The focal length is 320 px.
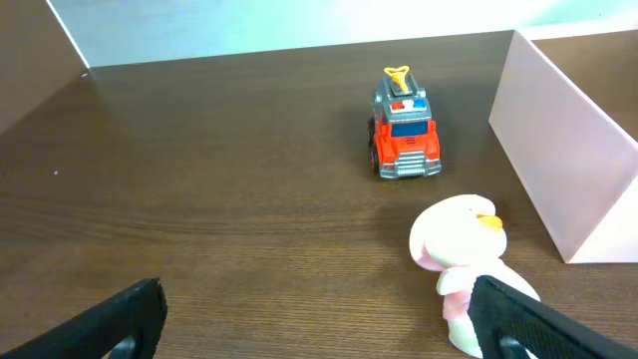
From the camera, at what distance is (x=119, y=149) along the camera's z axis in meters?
0.424

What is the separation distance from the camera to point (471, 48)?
50.8 cm

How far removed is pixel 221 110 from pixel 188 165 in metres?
0.117

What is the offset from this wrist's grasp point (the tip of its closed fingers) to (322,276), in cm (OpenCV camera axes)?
(0.2, 4.2, 15.8)

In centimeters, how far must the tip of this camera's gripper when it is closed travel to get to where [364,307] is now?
15.1

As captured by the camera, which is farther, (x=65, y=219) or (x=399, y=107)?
(x=65, y=219)

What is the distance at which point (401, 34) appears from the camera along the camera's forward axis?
0.565m

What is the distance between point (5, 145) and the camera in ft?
1.537

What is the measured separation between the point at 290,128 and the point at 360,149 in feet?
0.326

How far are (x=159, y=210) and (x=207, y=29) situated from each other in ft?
1.340

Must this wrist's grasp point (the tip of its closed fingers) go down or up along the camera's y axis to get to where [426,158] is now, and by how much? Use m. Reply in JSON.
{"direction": "up", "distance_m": 0.054}

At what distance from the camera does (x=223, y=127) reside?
0.430m

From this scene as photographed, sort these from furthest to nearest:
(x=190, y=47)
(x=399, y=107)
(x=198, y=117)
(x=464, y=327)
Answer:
(x=190, y=47), (x=198, y=117), (x=399, y=107), (x=464, y=327)

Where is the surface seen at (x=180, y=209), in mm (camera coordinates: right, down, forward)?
(-141, 30, 327)

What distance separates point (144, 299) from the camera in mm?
85

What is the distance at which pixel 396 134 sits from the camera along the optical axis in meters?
0.289

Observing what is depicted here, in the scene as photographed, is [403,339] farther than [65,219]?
No

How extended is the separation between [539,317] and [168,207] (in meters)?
0.332

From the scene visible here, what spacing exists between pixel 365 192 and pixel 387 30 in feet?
1.239

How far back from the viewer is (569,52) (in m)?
0.307

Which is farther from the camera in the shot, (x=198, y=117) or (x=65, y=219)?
(x=198, y=117)

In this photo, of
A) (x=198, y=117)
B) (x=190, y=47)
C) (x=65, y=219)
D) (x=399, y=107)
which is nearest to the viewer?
(x=399, y=107)

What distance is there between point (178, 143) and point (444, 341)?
0.368m

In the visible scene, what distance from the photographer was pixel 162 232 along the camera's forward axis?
1.008ft

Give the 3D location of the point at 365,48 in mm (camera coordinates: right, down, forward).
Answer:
(77, -227, 556)

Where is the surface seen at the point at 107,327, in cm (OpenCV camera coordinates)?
(-4.7, 3.2, 7.1)

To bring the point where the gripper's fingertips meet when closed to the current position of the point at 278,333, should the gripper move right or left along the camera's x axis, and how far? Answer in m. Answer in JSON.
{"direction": "left", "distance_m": 0.028}
